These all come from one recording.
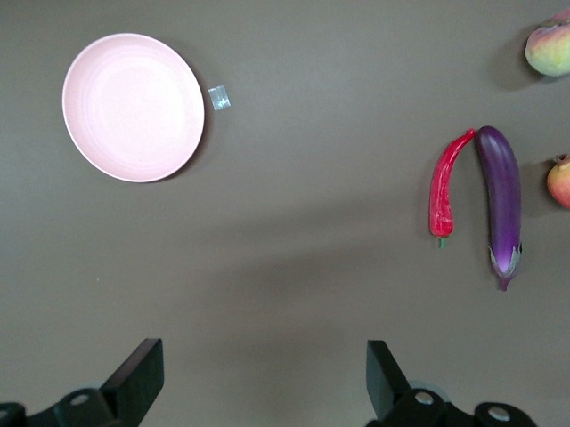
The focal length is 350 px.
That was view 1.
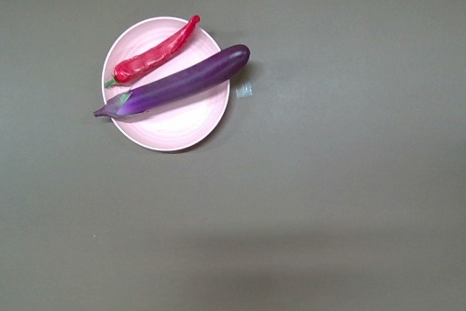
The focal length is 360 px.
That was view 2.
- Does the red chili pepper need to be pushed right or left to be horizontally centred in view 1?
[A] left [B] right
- [A]
